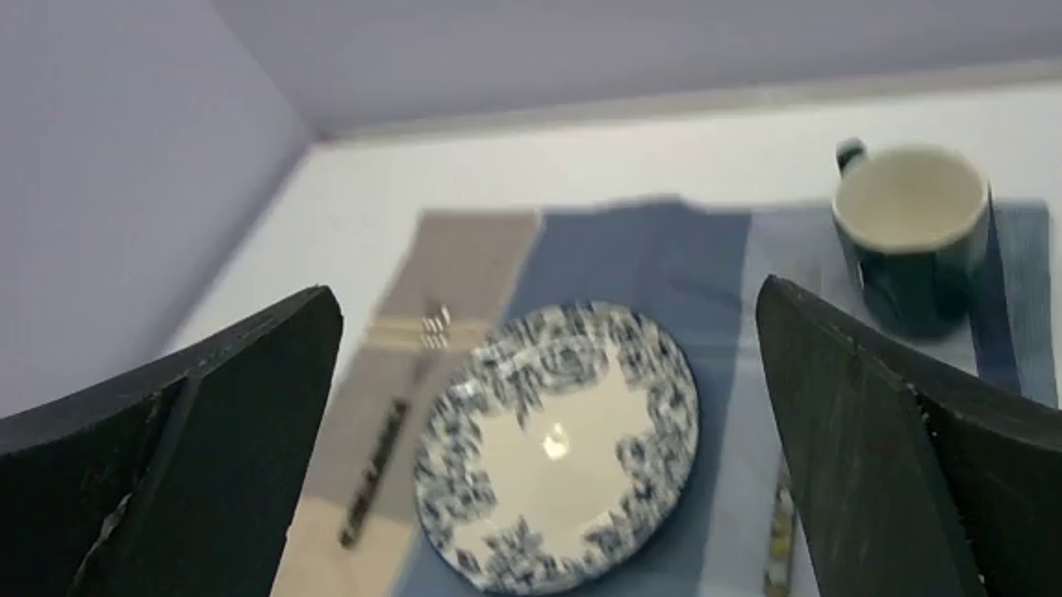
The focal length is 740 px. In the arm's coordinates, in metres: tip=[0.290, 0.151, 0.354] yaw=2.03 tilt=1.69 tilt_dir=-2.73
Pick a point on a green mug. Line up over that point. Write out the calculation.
Green mug: pixel (912, 208)
Spot straight below the gripper: below the picture
Error right in the picture: about 0.122 m
Error up in the picture: about 0.217 m
Picture right, in the arm's axes = (cos(yaw), sin(yaw)) = (cos(2.03), sin(2.03)) = (-0.443, 0.896)
Picture up, in the arm's axes = (-sin(yaw), cos(yaw)) = (-0.896, -0.443)
Move = error right * picture right + error up * picture up = 0.122 * (-0.443, 0.896) + 0.217 * (-0.896, -0.443) = (-0.248, 0.013) m
Target = tip + move = (0.290, 0.151) + (-0.248, 0.013) = (0.042, 0.164) m
Distance to move = sqrt((-0.248)^2 + 0.013^2) = 0.248 m
Lined up before the move (within 0.02 m)? 0.248 >= 0.02, so no
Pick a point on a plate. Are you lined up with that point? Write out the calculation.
Plate: pixel (558, 442)
Spot straight below the gripper: below the picture
Error right in the picture: about -0.142 m
Error up in the picture: about 0.173 m
Picture right, in the arm's axes = (cos(yaw), sin(yaw)) = (cos(2.03), sin(2.03)) = (-0.443, 0.896)
Picture up, in the arm's axes = (-sin(yaw), cos(yaw)) = (-0.896, -0.443)
Move = error right * picture right + error up * picture up = -0.142 * (-0.443, 0.896) + 0.173 * (-0.896, -0.443) = (-0.092, -0.204) m
Target = tip + move = (0.290, 0.151) + (-0.092, -0.204) = (0.198, -0.053) m
Distance to move = sqrt((-0.092)^2 + (-0.204)^2) = 0.224 m
Lined up (within 0.02 m)? 0.224 >= 0.02, so no
